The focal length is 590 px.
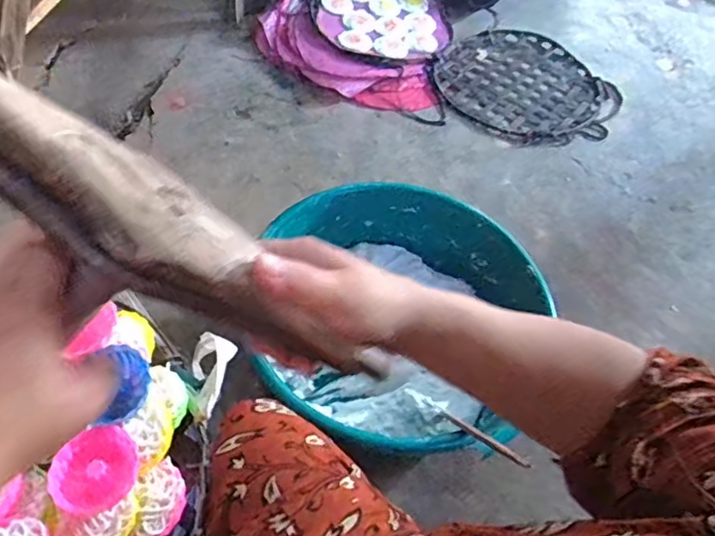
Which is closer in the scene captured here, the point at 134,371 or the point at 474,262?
the point at 134,371

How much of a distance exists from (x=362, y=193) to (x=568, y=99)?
0.693 meters

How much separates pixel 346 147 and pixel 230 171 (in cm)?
25.7

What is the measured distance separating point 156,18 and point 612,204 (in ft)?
3.932

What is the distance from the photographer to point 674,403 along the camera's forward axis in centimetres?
35.5

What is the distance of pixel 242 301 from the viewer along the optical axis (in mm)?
292

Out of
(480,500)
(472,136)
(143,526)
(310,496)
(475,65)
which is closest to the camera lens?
(143,526)

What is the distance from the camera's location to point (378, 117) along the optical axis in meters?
1.302

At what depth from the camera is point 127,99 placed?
4.242 ft

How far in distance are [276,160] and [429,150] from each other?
324 millimetres

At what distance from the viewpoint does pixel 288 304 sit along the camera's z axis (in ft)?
0.989

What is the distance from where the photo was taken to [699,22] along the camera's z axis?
5.236 ft

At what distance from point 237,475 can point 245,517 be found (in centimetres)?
4.5

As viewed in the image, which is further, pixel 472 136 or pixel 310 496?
pixel 472 136

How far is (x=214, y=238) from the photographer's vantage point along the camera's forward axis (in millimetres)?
282

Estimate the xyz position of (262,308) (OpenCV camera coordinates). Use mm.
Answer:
(-50, 20, 298)

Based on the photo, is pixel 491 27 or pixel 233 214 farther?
pixel 491 27

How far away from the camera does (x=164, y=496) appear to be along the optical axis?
17.26 inches

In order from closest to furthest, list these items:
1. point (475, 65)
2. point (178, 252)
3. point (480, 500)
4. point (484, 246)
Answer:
point (178, 252), point (480, 500), point (484, 246), point (475, 65)

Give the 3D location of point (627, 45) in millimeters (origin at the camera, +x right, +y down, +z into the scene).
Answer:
(671, -567, 1531)

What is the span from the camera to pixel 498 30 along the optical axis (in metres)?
1.518

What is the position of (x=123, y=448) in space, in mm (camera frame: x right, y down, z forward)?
(-172, 131, 419)

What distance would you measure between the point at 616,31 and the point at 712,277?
2.539 ft
